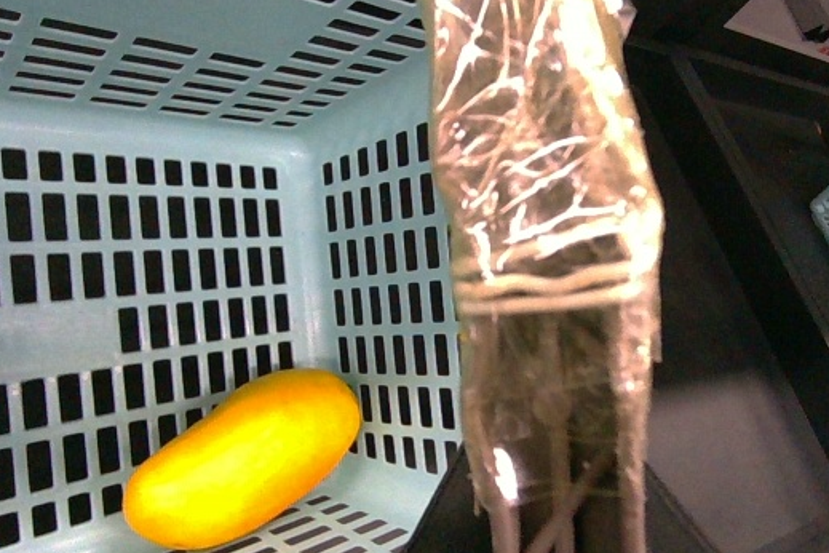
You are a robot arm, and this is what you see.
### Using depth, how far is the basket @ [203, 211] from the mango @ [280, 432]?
11.8 cm.

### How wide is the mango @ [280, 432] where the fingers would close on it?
5.5 cm.

